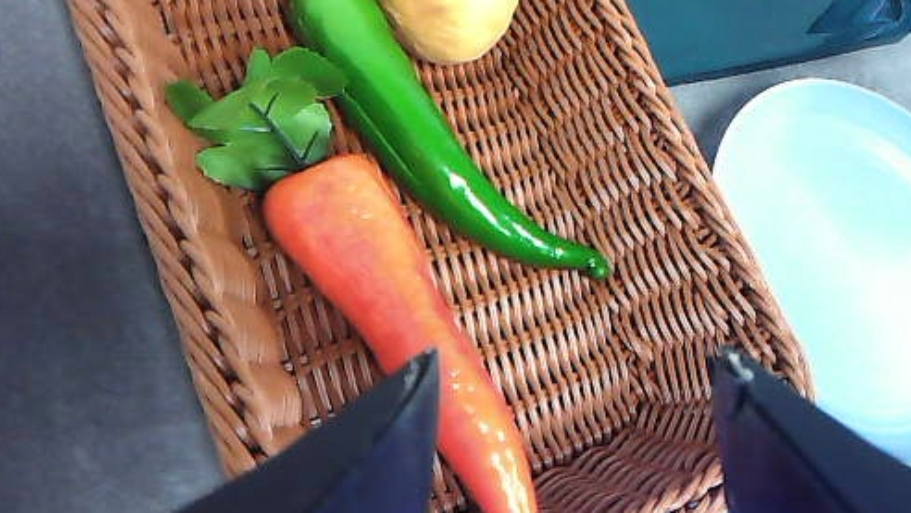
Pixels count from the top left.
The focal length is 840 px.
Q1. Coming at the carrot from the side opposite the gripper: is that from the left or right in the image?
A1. left

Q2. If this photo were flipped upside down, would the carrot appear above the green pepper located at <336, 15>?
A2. yes

